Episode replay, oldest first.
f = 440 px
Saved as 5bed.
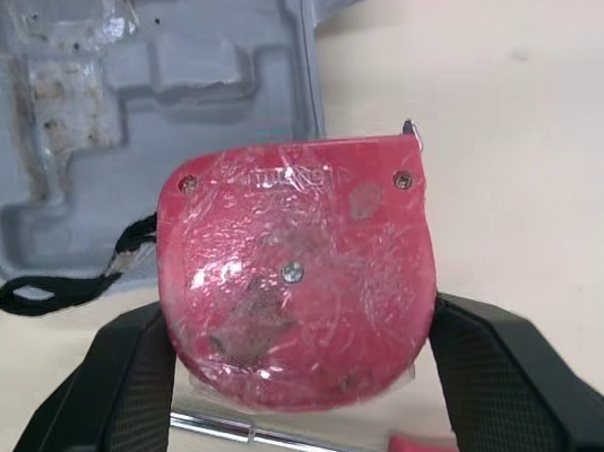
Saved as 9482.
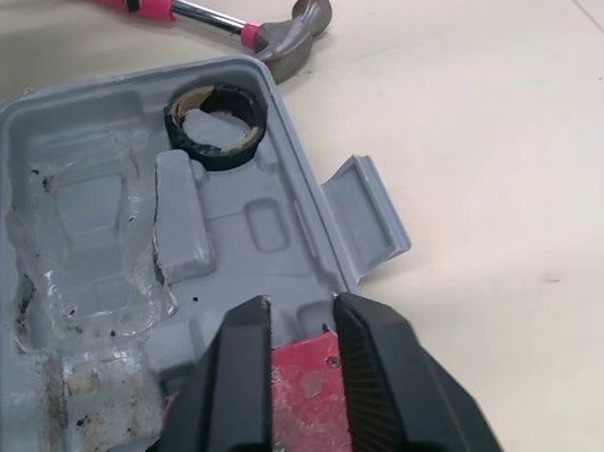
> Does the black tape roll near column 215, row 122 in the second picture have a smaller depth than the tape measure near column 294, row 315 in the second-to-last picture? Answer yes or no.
no
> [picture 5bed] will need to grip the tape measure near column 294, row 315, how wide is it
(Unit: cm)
roughly 5.6 centimeters
